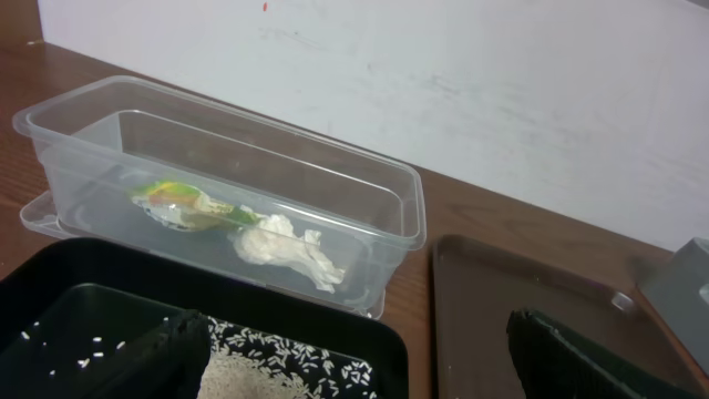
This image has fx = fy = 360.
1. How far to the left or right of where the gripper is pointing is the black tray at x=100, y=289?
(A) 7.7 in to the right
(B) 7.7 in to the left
B
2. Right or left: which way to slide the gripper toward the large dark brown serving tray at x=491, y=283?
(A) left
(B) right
B
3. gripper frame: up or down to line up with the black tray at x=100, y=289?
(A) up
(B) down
B
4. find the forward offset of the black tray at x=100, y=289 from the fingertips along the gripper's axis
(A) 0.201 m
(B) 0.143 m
B
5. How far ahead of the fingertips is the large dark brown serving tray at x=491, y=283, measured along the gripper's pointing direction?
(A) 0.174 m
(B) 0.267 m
B
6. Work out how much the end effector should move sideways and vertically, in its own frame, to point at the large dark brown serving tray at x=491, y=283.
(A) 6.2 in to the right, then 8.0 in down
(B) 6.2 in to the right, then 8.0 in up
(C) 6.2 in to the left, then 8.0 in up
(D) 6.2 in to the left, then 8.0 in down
A
